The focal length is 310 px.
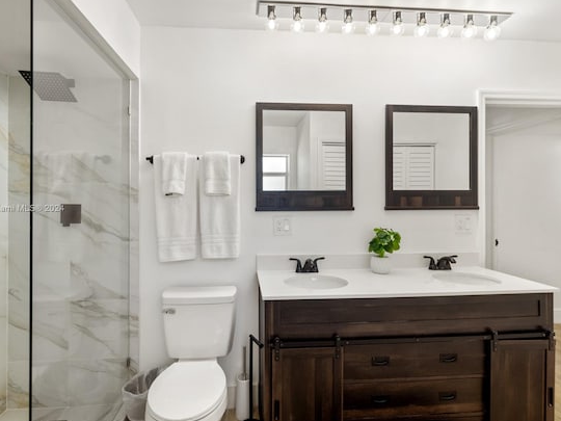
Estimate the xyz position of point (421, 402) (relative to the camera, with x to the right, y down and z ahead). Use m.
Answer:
(0.69, 0.94, 1.56)

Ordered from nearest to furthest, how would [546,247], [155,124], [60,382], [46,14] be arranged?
1. [46,14]
2. [60,382]
3. [155,124]
4. [546,247]

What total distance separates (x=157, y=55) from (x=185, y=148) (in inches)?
23.4

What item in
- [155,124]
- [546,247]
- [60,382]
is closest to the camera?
[60,382]

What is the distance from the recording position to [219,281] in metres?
1.93

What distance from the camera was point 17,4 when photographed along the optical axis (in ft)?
3.65

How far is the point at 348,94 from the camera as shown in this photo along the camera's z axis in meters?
2.02

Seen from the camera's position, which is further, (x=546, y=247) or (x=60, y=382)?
(x=546, y=247)

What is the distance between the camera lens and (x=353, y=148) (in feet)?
6.66

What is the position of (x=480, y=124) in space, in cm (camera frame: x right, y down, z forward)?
(132, -57, 211)

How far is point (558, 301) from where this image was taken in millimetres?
3219

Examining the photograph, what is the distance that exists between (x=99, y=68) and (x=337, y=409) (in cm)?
204

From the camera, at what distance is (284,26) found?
191cm

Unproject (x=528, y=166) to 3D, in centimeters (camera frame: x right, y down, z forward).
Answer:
(235, -42, 307)

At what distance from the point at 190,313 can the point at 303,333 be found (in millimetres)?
652

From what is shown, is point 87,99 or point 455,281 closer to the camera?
point 87,99

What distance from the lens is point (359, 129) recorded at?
2033mm

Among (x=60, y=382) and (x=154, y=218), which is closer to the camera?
(x=60, y=382)

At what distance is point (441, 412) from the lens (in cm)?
157

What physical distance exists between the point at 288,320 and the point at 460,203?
4.65ft

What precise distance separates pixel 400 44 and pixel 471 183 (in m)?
1.02

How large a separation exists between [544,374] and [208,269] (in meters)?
1.85

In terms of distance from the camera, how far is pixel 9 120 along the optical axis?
1555 millimetres
